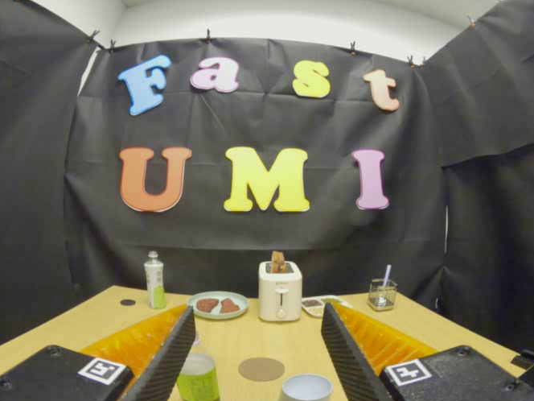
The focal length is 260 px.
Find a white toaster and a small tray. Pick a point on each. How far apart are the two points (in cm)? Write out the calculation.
White toaster: at (279, 284), depth ~ 67.4 cm
Small tray: at (315, 310), depth ~ 71.9 cm
Offset in the image plane ~ 16.7 cm
Depth offset = 71.9 - 67.4 = 4.5 cm
Total distance = sqrt(offset in the image plane**2 + depth offset**2) = sqrt(16.7**2 + 4.5**2) = 17.3 cm
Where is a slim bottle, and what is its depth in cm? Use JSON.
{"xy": [154, 266], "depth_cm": 74.2}
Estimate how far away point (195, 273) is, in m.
0.955
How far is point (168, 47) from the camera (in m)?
1.023
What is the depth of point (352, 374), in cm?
8.0
